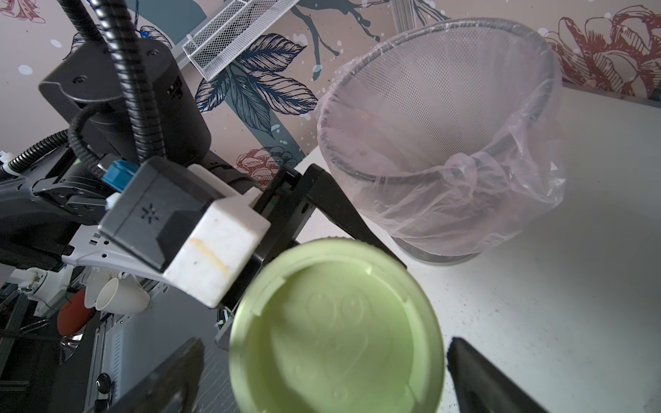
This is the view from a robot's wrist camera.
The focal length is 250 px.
(1) which is deeper the green lid at pixel (335, 335) or the point at (602, 124)
A) the point at (602, 124)
B) the green lid at pixel (335, 335)
Solution: A
(2) which is deeper the point at (558, 106) or the point at (305, 348)
A) the point at (305, 348)
B) the point at (558, 106)
Solution: B
(3) which is deeper the point at (393, 189) or the point at (594, 292)
A) the point at (393, 189)
B) the point at (594, 292)
Solution: B
(4) which is deeper the point at (155, 51) or the point at (76, 168)
A) the point at (76, 168)
B) the point at (155, 51)
Solution: A
(5) Please estimate how far the green lid at pixel (335, 335) lies from the point at (558, 106).
A) 3 inches
B) 5 inches
C) 10 inches
D) 1 inch
Solution: C
(6) Between the point at (76, 168) and the point at (155, 51), what's the distance?
A) 9 inches
B) 5 inches
C) 3 inches
Solution: B
